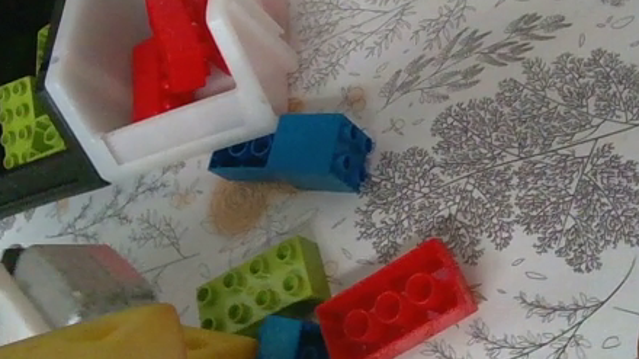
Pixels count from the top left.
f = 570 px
### If y increases upward from the bottom of the image, is the y of the lime green brick at pixel (282, 281) minus the y of the blue brick at pixel (292, 358) negative or positive? Format: JSON
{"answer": "positive"}

### From the camera's view, if a tape measure were pulled out from the blue brick at pixel (292, 358) to reach the gripper, which way would it extend, right or left? Format: JSON
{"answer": "right"}

